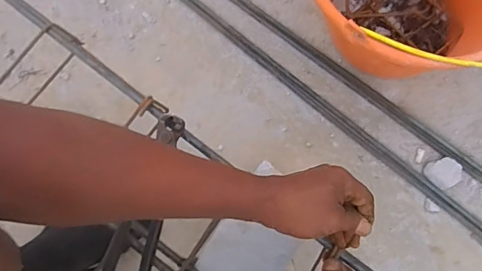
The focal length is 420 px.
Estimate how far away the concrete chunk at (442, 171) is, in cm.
68.2
